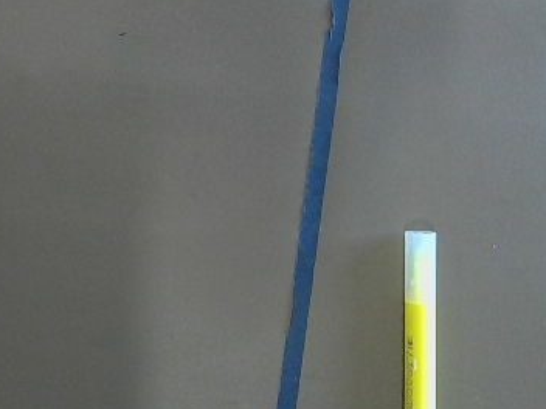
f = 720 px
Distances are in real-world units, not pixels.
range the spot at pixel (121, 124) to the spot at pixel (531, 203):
21.7 centimetres
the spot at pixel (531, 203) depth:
38.2 centimetres
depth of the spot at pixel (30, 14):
36.1 centimetres
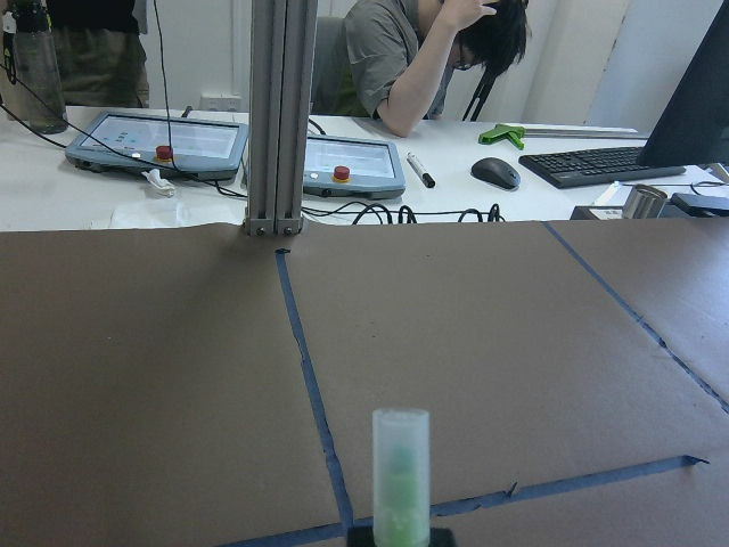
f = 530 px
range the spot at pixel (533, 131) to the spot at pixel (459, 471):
123.0 centimetres
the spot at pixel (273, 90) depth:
54.2 centimetres
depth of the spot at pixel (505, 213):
102.8 centimetres
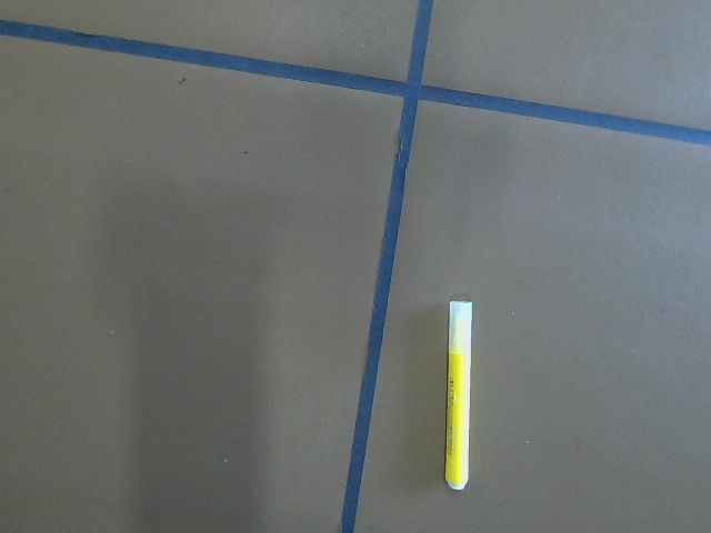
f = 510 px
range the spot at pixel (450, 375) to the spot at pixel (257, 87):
24.6 centimetres
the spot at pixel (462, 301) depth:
37.0 centimetres
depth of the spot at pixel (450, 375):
36.7 centimetres
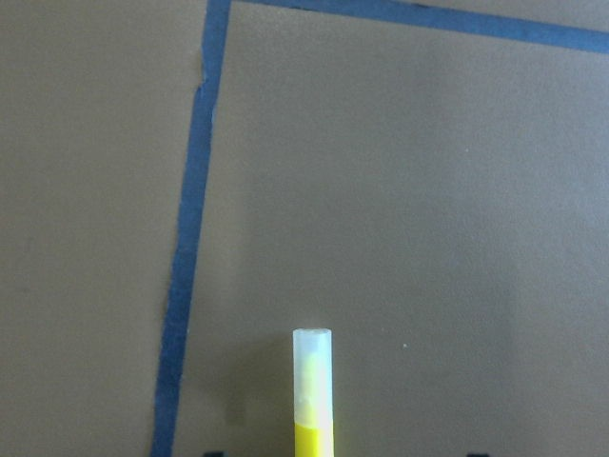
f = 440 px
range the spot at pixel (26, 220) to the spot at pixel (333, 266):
13.0 centimetres
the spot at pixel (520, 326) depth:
19.3 centimetres
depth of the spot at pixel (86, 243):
18.3 centimetres
